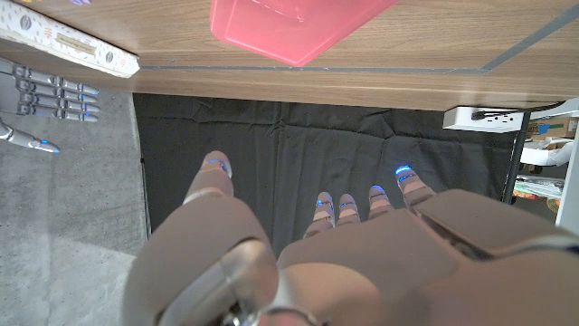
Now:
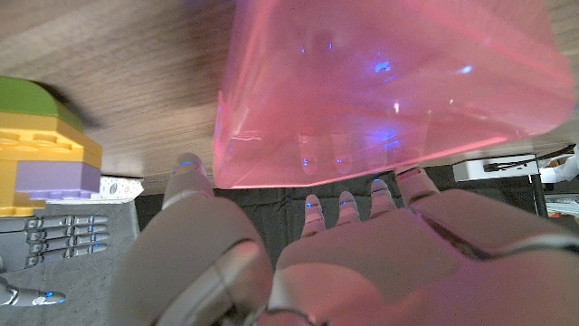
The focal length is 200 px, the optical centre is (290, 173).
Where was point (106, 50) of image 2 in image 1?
out of view
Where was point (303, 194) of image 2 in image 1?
[298, 120]
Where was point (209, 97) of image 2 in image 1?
out of view
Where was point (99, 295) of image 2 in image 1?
[102, 179]
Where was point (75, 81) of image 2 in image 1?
out of view
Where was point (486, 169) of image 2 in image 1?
[473, 117]
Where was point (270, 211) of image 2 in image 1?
[264, 132]
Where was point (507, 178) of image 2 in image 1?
[493, 134]
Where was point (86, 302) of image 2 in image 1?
[90, 181]
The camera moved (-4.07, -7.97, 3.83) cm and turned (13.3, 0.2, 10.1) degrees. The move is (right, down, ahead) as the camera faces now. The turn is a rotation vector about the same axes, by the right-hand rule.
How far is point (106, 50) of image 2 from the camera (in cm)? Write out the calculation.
Same point in image 1: out of view, so can't triangulate
Depth ~ 10.0 cm
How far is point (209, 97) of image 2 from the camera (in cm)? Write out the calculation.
Same point in image 1: out of view, so can't triangulate
Depth ~ 14.9 cm
